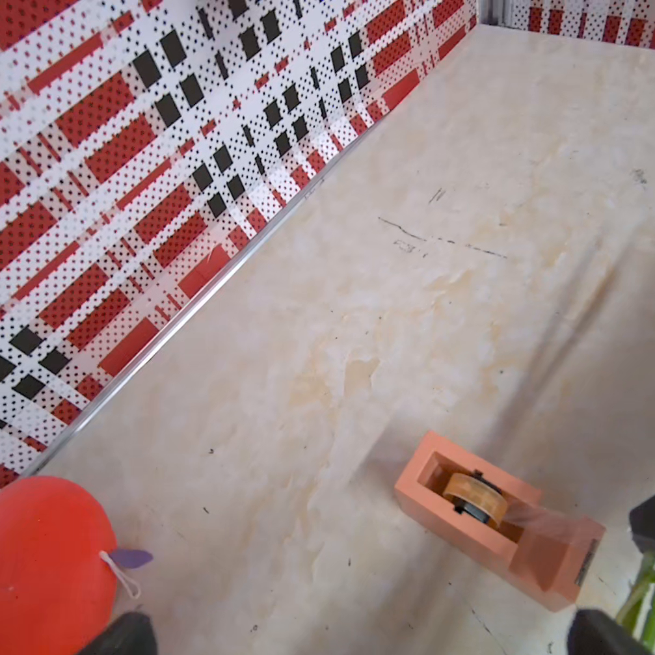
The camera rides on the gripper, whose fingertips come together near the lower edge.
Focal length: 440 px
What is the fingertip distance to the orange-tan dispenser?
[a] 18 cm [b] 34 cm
a
